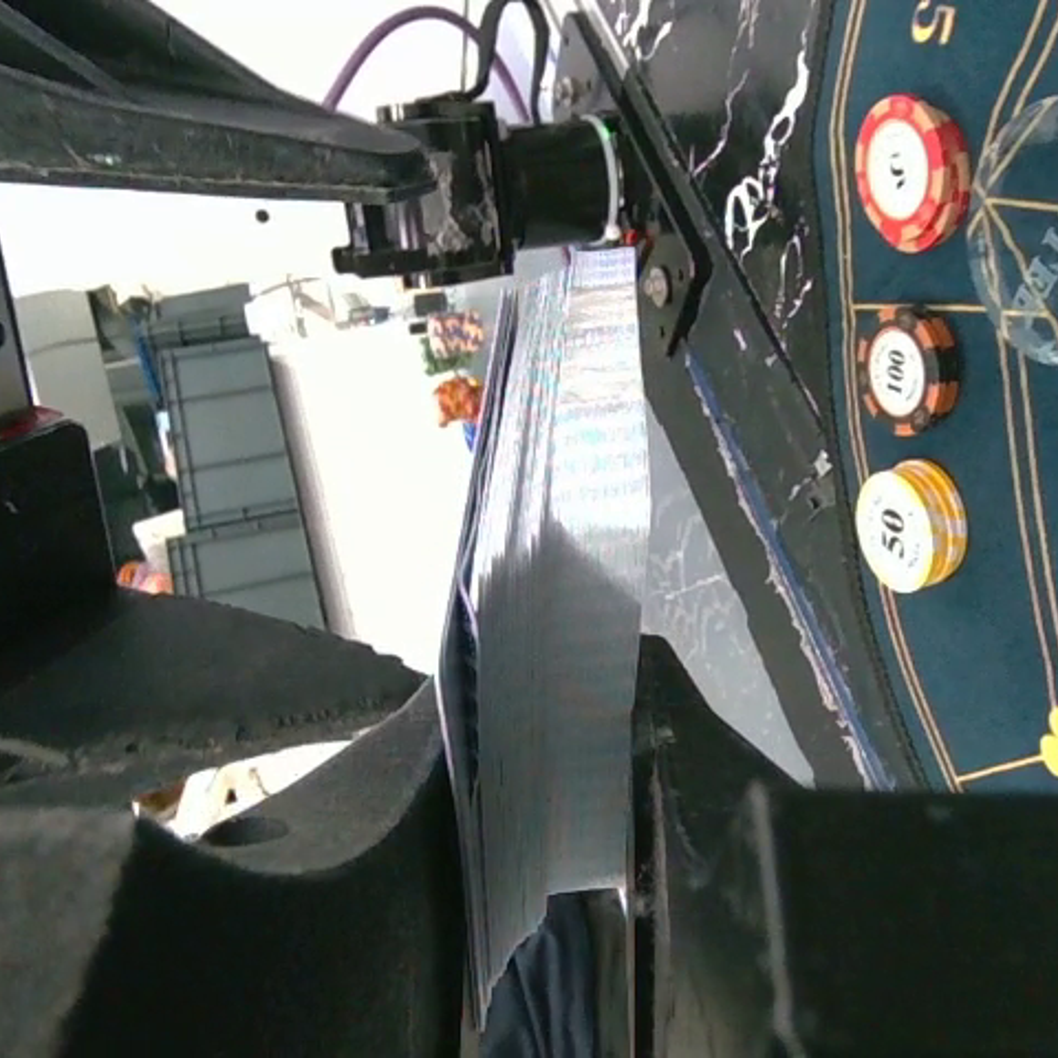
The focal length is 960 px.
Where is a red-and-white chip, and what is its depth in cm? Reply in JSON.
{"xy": [909, 142], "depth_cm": 26.9}
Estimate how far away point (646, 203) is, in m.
0.483
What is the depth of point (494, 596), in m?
0.091
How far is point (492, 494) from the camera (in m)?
0.101
